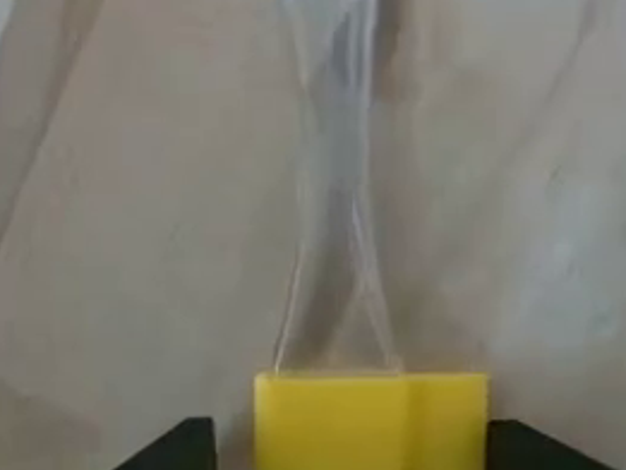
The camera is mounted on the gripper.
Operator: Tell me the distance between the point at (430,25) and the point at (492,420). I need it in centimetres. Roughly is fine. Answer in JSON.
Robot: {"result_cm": 5}
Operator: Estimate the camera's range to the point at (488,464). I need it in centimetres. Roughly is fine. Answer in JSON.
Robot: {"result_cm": 10}
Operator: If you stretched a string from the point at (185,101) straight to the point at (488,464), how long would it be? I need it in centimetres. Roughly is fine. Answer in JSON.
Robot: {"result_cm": 6}
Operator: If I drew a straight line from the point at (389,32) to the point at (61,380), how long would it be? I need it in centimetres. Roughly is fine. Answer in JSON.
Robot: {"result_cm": 6}
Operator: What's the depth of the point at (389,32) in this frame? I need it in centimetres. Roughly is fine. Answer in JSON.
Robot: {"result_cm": 10}
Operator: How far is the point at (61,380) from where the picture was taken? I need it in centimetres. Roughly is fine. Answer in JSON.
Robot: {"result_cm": 10}
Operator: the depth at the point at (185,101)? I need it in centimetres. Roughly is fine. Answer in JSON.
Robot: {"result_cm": 10}
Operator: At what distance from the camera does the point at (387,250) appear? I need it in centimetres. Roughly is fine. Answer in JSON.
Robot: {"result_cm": 10}
